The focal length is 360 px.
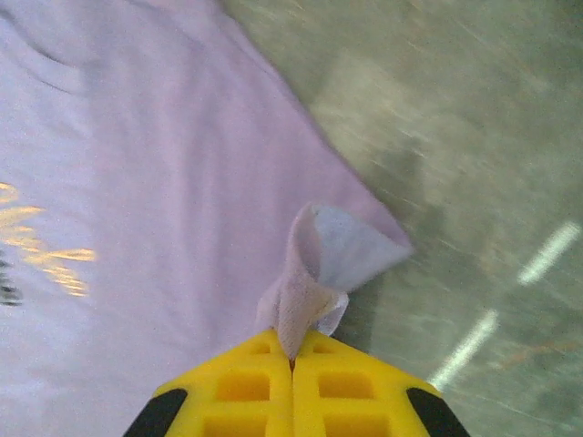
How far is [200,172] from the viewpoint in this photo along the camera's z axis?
212 mm

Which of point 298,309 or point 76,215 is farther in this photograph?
point 76,215

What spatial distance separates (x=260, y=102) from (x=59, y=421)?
0.28 metres

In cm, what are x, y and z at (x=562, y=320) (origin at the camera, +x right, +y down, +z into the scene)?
(13.2, 5.2, 17.4)

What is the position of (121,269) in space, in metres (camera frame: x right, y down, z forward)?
(-0.116, 0.036, 0.237)

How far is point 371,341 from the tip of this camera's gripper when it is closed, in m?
0.12

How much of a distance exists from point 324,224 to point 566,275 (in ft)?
0.40

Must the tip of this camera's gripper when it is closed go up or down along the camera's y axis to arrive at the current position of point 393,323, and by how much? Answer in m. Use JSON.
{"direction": "down", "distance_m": 0.024}

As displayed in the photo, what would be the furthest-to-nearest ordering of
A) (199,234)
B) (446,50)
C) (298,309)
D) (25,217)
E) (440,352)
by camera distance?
(25,217) → (199,234) → (440,352) → (446,50) → (298,309)

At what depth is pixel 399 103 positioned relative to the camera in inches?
7.03

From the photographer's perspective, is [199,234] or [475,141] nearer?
[475,141]

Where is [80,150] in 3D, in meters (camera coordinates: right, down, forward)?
(-0.141, -0.043, 0.232)

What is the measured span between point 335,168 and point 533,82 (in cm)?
10.0

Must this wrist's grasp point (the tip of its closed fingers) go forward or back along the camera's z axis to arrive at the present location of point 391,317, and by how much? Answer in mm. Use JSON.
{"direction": "forward", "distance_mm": 102}

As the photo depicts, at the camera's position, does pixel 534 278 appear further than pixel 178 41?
No

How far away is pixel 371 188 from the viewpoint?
188 mm

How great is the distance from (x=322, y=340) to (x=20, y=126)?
267 millimetres

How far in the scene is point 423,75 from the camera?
0.571ft

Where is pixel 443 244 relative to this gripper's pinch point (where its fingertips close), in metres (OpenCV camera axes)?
(0.076, -0.020, 0.090)

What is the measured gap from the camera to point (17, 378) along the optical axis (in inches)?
10.94

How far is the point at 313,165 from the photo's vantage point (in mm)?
194

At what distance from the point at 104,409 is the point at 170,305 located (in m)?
0.11

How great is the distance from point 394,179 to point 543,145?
6.9 centimetres

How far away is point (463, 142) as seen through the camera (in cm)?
17.4

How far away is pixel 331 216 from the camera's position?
15.1 cm

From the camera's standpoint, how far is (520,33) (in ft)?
0.53

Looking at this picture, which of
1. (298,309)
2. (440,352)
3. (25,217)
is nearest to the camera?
(298,309)
